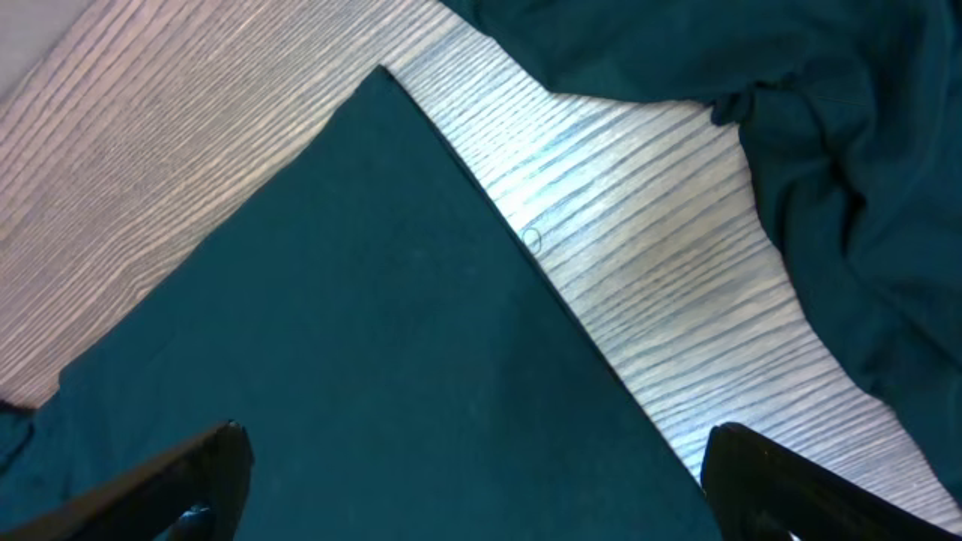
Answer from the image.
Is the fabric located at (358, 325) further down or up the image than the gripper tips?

Up.

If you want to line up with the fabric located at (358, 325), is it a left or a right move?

Left.

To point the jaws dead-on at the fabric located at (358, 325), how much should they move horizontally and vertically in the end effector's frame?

Left by 7.6 cm, down by 8.9 cm.

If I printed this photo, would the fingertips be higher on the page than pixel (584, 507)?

Yes.

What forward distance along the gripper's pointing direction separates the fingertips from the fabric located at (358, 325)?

19.3 cm.

